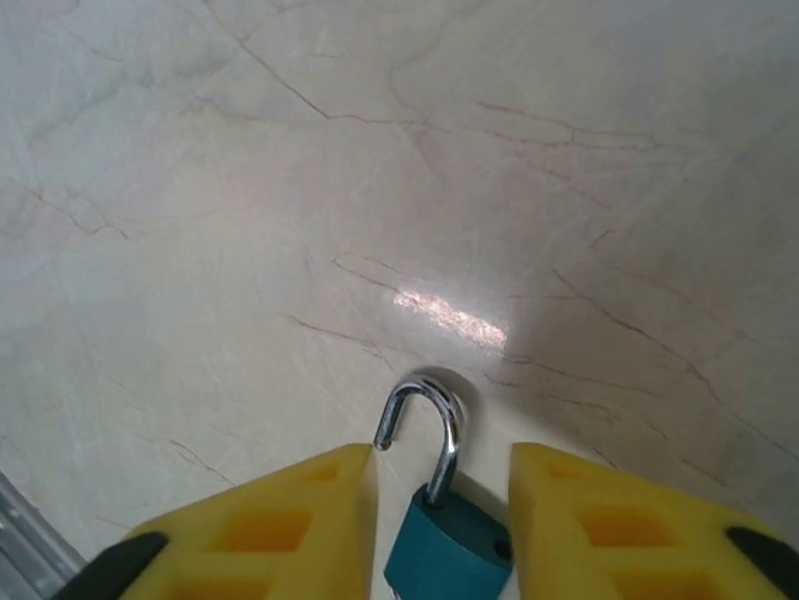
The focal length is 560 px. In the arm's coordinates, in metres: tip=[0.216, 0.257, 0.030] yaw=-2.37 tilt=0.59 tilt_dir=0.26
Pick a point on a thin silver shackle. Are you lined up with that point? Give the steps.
Thin silver shackle: at (418, 381)
Spot straight below the gripper: (494, 421)
Gap right in the picture ~ -0.017 m
Gap up in the picture ~ 0.005 m
Picture right, in the arm's axes = (cos(yaw), sin(yaw)) = (cos(-2.37), sin(-2.37)) = (-0.717, -0.697)
Picture up, in the arm's axes = (-sin(yaw), cos(yaw)) = (0.697, -0.717)
Move = gap right * picture right + gap up * picture up = -0.017 * (-0.717, -0.697) + 0.005 * (0.697, -0.717) = (0.016, 0.008) m
Goal = tip + move = (0.216, 0.257) + (0.016, 0.008) = (0.232, 0.265) m
Length of the move = sqrt(0.016**2 + 0.008**2) = 0.018 m
Lined up (within 0.02 m)? 0.018 < 0.02, so yes
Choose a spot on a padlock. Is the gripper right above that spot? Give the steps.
Padlock: at (453, 549)
Spot straight below the gripper: (494, 421)
Gap right in the picture ~ -0.005 m
Gap up in the picture ~ -0.025 m
Picture right, in the arm's axes = (cos(yaw), sin(yaw)) = (cos(-2.37), sin(-2.37)) = (-0.717, -0.697)
Picture up, in the arm's axes = (-sin(yaw), cos(yaw)) = (0.697, -0.717)
Move = gap right * picture right + gap up * picture up = -0.005 * (-0.717, -0.697) + (-0.025) * (0.697, -0.717) = (-0.014, 0.021) m
Goal = tip + move = (0.216, 0.257) + (-0.014, 0.021) = (0.202, 0.278) m
Length of the move = sqrt((-0.014)**2 + 0.021**2) = 0.025 m
Lined up (within 0.02 m)? 0.025 >= 0.02, so no
